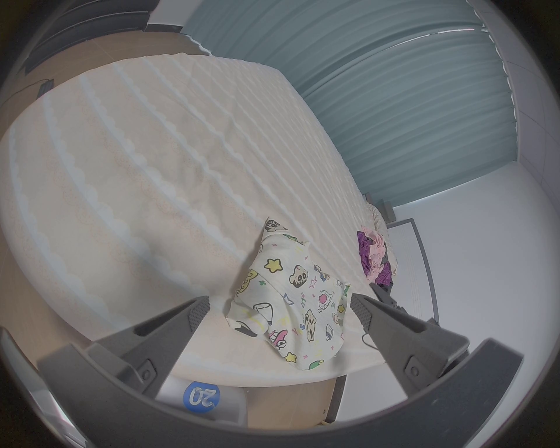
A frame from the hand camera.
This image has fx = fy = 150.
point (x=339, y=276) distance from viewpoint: 466 mm
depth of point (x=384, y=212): 1715 mm
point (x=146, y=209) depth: 142 mm
